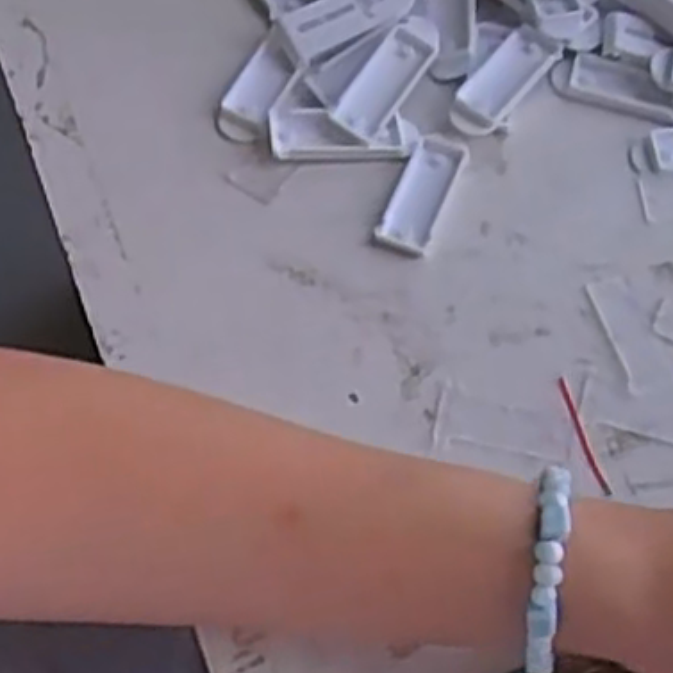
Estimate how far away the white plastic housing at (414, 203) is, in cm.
44.0
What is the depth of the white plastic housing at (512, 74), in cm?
46.0
